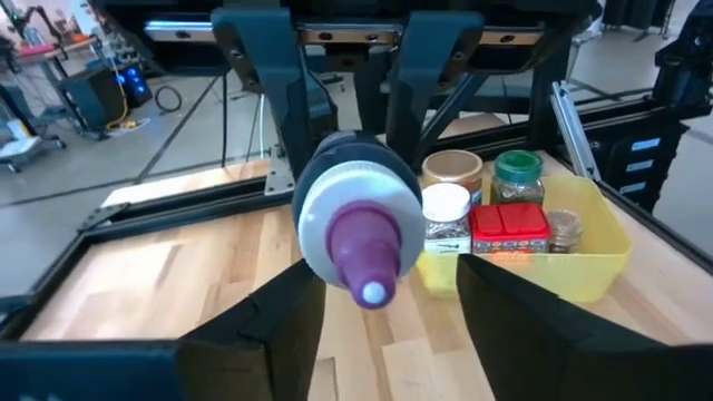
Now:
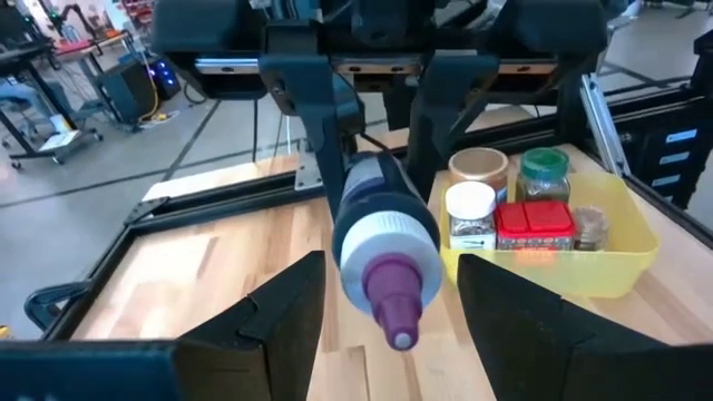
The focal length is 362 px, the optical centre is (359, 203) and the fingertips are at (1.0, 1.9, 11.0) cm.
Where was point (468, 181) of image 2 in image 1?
[442, 182]
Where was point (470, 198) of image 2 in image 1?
[445, 200]
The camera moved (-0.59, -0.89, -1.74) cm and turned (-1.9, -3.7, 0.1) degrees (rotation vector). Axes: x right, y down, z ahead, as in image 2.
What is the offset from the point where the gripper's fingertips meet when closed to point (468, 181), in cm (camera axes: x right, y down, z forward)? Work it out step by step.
In image 1: (442, 182)
Lens distortion: small, but the point shifts too little to triangulate reliably
Depth ≈ 35.3 cm
Right of the camera = (x - centre x) * depth / focal length = (468 - 359) * 35.3 / 362 = 10.6 cm
Down from the camera = (y - centre y) * depth / focal length = (181 - 203) * 35.3 / 362 = -2.1 cm
Offset = (right, down, depth) - fingertips = (10.6, -2.1, 35.3) - (1.0, 1.9, 11.0) = (9.6, -4.0, 24.3) cm
Between the fingers? no
